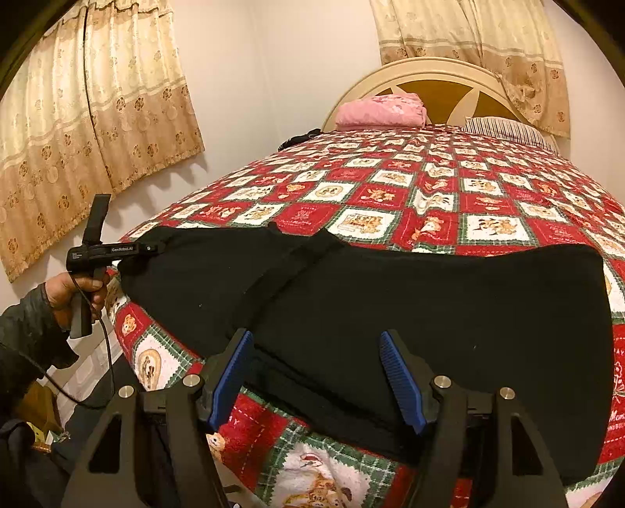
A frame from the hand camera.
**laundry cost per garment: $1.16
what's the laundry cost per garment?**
$1.16 per garment

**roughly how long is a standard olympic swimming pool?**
An Olympic swimming pool is 50 metres long.

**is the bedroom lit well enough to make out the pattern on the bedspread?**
Yes, the room is bright enough to see the bedspread pattern clearly.

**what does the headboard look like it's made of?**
It looks like wood, or a wood-look panel.

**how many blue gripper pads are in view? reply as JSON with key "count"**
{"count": 2}

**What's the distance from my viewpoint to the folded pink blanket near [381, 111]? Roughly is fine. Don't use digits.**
one hundred seventeen centimetres

